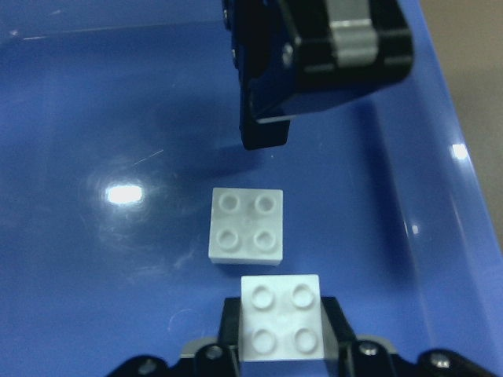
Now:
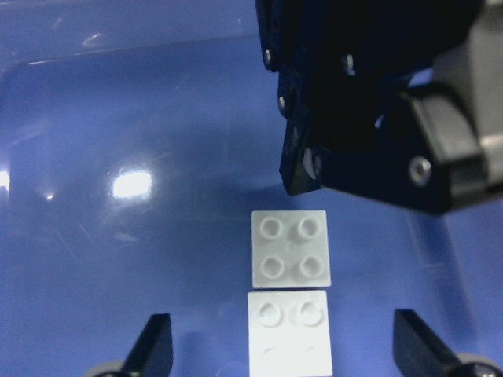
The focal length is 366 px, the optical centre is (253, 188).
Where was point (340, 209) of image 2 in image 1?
[301, 192]
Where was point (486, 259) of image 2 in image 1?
[434, 241]
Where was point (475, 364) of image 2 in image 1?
on the gripper
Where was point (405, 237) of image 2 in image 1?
[361, 221]
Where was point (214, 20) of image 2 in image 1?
[193, 16]
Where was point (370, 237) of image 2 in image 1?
[327, 220]
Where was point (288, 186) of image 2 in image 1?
moved
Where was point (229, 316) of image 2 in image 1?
[188, 288]
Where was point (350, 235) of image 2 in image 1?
[309, 217]
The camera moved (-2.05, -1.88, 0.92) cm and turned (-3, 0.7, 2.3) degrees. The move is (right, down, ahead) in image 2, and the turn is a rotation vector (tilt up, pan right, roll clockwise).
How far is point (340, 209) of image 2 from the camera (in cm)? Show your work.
Same point in image 1: (301, 192)
Lens distortion: small
With the camera's turn undone = (301, 192) rotated by (3, -0.7, -2.3) degrees = (296, 171)
Parallax in x = 296 − 340 = -44 px
Pixels from centre = 296 − 253 = 43 px
Depth = (focal length × move right − pixels from centre × move ahead) / parallax = (366 × (-2.05) − 43 × 0.92) / (-44) = (-750.3 − 39.56) / (-44) = -789.86 / (-44) = 18.0 cm
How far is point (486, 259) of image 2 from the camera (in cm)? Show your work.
Same point in image 1: (434, 241)
Lens distortion: small
With the camera's turn undone = (434, 241) rotated by (3, -0.7, -2.3) degrees = (429, 214)
Parallax in x = 429 − 486 = -57 px
Pixels from centre = 429 − 253 = 176 px
Depth = (focal length × move right − pixels from centre × move ahead) / parallax = (366 × (-2.05) − 176 × 0.92) / (-57) = (-750.3 − 161.92) / (-57) = -912.22 / (-57) = 16.0 cm
